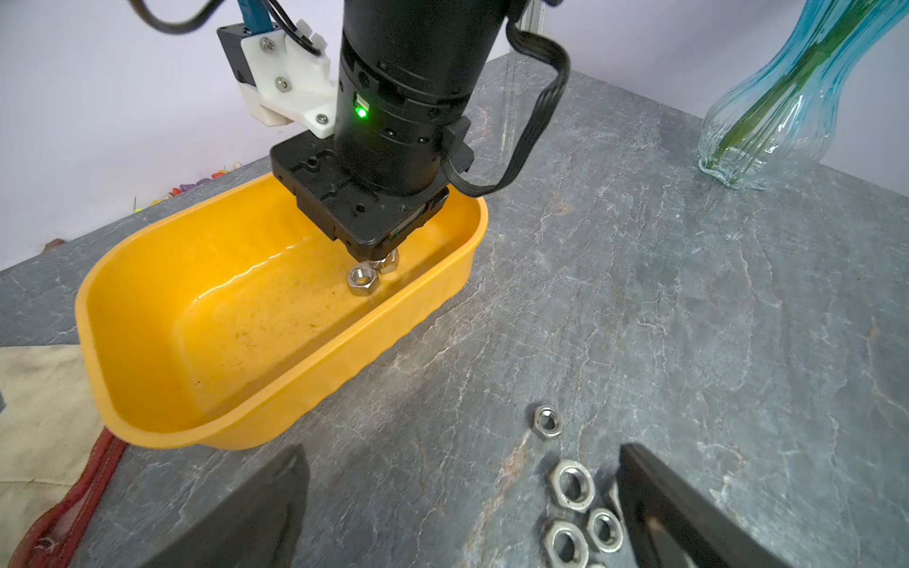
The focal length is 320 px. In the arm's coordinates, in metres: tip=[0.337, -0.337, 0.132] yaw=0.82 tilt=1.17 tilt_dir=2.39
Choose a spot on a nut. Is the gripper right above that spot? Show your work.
Nut: pixel (573, 472)
Going straight down, the gripper lands at: (456, 512)
Error right in the image ≈ 0.071 m
Error up in the image ≈ 0.019 m
Image right, in the arm's axes = (cos(yaw), sin(yaw)) = (cos(0.82), sin(0.82)) = (0.682, 0.731)
Image up, in the arm's axes = (-sin(yaw), cos(yaw)) = (-0.731, 0.682)
Move = error right × image right + error up × image up = 0.071 × (0.682, 0.731) + 0.019 × (-0.731, 0.682) = (0.035, 0.065) m
Target = tip + move = (0.337, -0.337) + (0.035, 0.065) = (0.372, -0.272) m
Distance to move = √(0.035² + 0.065²) = 0.074 m
Lined up (within 0.02 m)? 0.074 ≥ 0.02, so no
